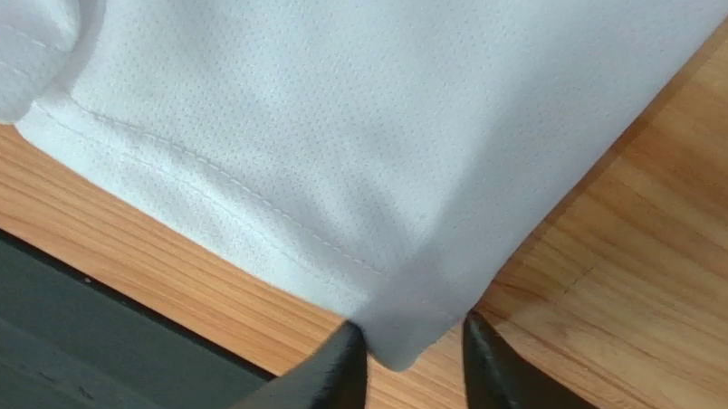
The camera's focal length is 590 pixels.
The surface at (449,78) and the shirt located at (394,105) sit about 13 millimeters from each other.
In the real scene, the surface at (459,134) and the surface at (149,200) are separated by 82 millimeters, point to point.
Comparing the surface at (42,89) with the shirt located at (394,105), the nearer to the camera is the shirt located at (394,105).
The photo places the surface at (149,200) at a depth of 152 millimeters.
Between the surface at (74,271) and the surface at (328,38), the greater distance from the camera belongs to the surface at (74,271).
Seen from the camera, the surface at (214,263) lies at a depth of 168 millimeters.
